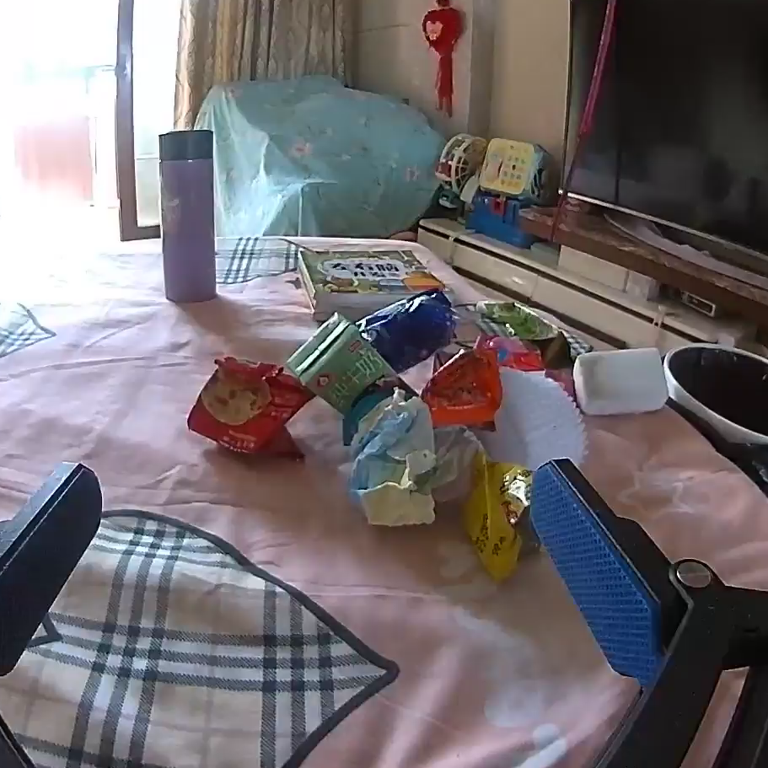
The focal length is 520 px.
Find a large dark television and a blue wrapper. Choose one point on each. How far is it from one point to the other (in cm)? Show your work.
Large dark television: pixel (709, 136), depth ~ 103.8 cm
Blue wrapper: pixel (410, 330), depth ~ 37.5 cm
Offset across the image ~ 111.4 cm
Depth offset = 103.8 - 37.5 = 66.3 cm
Distance = sqrt(offset across the image**2 + depth offset**2) = sqrt(111.4**2 + 66.3**2) = 129.6 cm
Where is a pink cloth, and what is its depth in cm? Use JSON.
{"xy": [498, 711], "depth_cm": 16.3}
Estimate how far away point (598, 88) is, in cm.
121.4
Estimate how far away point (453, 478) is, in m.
0.275
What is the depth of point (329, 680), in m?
0.184
